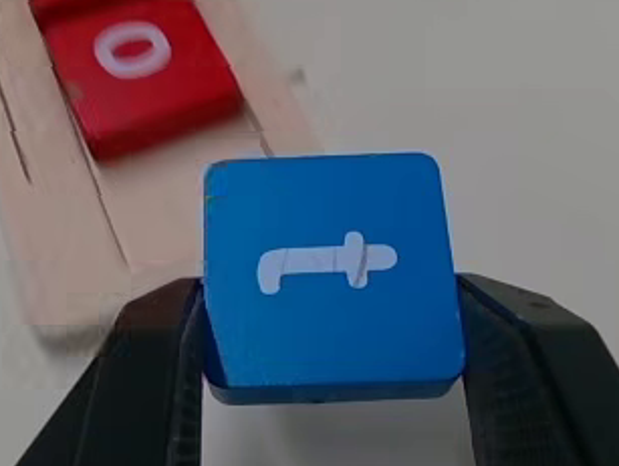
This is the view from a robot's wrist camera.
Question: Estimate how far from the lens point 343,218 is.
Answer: ~3.9 inches

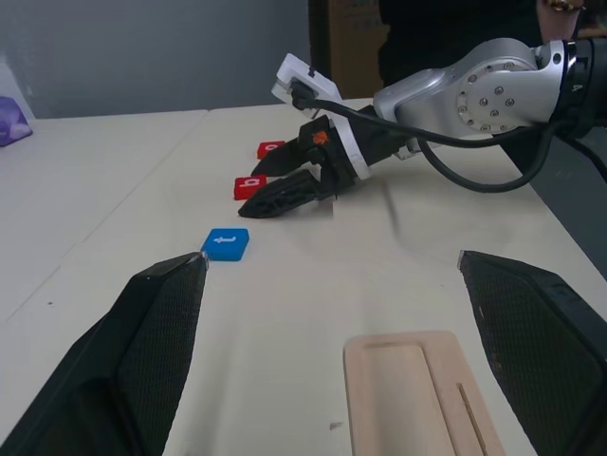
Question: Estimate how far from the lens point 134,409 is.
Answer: ~2.5 inches

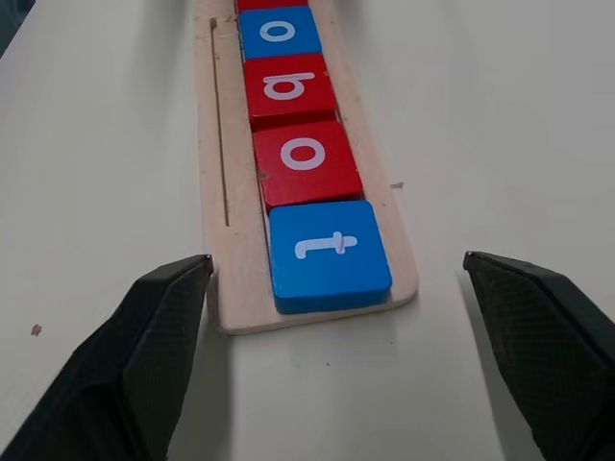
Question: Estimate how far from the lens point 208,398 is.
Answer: ~3.7 inches

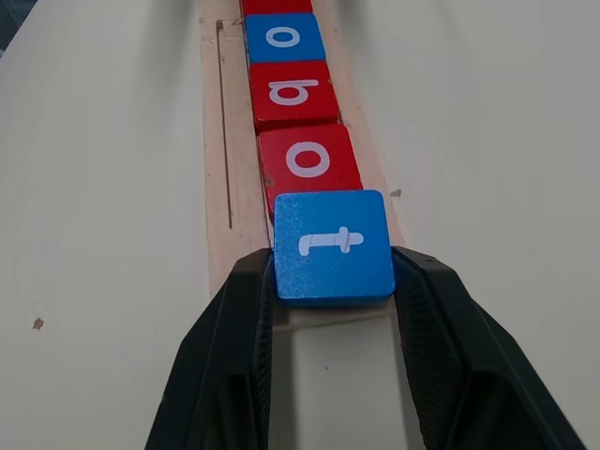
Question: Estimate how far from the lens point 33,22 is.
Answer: ~7.1 inches

